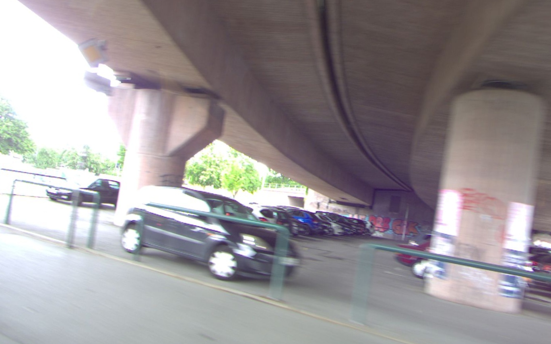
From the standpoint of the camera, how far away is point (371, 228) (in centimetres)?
3872

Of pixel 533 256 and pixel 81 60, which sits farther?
pixel 533 256

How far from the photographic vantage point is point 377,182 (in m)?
41.3

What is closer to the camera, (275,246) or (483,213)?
(275,246)

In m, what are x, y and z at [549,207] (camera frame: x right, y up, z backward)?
(16.54, -2.02, -22.35)

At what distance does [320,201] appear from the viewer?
160 feet

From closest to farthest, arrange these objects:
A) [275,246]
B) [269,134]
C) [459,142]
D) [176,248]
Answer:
1. [275,246]
2. [176,248]
3. [459,142]
4. [269,134]

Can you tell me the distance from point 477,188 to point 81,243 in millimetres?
8411

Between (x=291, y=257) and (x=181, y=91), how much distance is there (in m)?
9.84

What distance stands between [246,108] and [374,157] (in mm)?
16356

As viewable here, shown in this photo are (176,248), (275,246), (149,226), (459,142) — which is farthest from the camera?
(459,142)

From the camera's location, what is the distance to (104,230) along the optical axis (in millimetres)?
11815

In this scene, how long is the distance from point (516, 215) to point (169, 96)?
10.9 meters

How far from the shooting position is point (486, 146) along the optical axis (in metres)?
8.29

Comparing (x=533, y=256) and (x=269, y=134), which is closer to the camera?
(x=269, y=134)

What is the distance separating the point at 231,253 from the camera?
6596 millimetres

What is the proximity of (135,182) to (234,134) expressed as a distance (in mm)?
7680

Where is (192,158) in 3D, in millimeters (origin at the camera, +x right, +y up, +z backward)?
(-2973, 460, -14959)

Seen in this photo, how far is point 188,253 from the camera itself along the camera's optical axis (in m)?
7.19

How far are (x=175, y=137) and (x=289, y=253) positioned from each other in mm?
8058

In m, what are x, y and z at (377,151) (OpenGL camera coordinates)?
(7.46, 1.43, -28.56)

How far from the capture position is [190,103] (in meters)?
13.7

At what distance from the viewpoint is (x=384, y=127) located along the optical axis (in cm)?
2191
